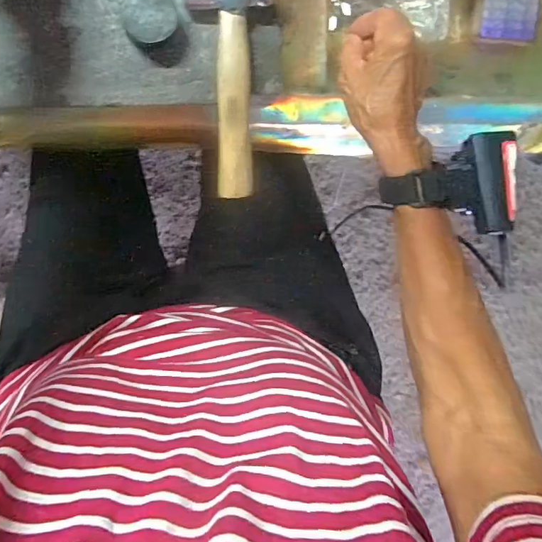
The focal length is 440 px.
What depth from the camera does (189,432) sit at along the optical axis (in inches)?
10.24

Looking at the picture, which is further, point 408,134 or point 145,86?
point 408,134

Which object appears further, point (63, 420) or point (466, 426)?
point (466, 426)

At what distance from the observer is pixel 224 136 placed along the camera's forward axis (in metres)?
0.30

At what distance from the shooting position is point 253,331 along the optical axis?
368mm

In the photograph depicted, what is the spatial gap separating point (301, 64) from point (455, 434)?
0.979 feet

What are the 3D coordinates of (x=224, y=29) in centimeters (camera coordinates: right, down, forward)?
(-3.3, -17.1, 28.6)

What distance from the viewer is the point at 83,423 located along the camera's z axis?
0.786 feet

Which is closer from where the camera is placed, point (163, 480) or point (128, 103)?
point (163, 480)

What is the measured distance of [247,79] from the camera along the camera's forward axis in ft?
0.98

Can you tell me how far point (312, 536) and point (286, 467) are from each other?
0.109 feet

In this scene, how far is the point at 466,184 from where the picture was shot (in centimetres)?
32.6

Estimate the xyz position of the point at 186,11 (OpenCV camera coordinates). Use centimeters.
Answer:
(-6.0, -18.6, 28.4)

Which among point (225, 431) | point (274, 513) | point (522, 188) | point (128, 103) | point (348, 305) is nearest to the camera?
point (274, 513)

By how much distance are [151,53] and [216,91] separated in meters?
0.05

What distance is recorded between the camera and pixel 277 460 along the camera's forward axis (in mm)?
253

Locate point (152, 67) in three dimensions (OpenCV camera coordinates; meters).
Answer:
(-0.086, -0.149, 0.291)

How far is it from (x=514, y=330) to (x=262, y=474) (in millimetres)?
1124

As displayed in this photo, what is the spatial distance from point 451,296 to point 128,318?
9.27 inches

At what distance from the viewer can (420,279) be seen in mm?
347

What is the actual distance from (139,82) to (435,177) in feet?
0.73

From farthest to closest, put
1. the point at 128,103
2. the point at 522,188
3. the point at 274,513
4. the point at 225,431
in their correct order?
1. the point at 522,188
2. the point at 128,103
3. the point at 225,431
4. the point at 274,513

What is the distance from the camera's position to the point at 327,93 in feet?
1.25
